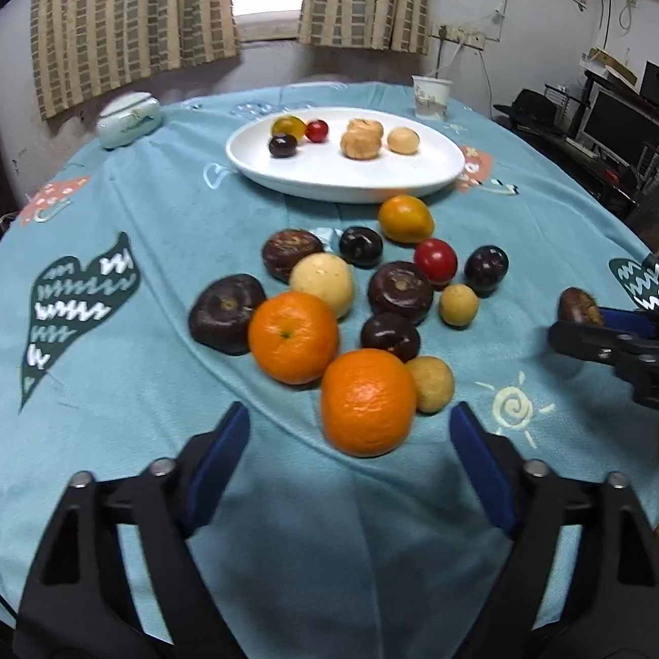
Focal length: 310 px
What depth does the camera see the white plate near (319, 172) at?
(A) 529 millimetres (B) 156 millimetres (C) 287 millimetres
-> C
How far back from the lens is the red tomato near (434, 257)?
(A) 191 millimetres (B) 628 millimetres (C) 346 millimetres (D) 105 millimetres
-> A
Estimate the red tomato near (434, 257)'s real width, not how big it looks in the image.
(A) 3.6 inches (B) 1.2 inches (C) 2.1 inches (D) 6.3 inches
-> B
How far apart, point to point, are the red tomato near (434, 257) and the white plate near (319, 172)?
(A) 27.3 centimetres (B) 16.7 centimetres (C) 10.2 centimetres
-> B
